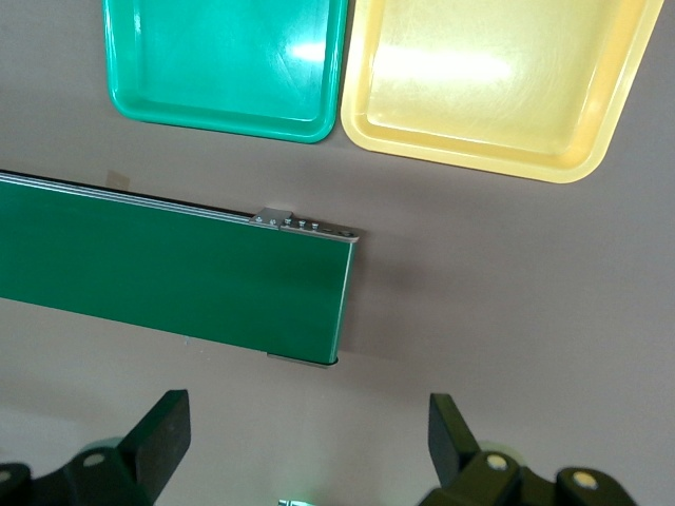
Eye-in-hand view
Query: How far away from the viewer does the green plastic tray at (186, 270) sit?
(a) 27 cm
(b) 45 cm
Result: (b) 45 cm
